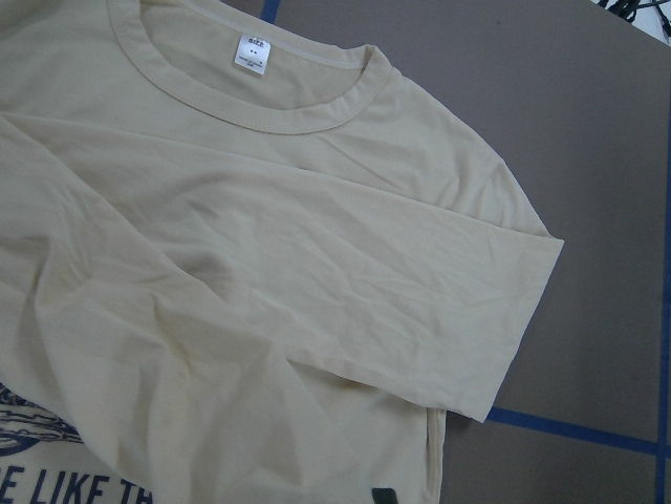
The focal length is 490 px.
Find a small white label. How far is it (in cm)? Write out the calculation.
Location: (253, 53)
Edge pixels: (237, 49), (267, 58)
Apparent span = √((267 − 237)² + (58 − 49)²) = 31 px
True span ≈ 2.1 cm
Distance from the camera = focal length × true span / apparent span = 490 × 2.1 / 31 = 33.2 cm
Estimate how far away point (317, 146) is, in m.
0.334
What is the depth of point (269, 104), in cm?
32.7
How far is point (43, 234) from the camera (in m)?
0.262
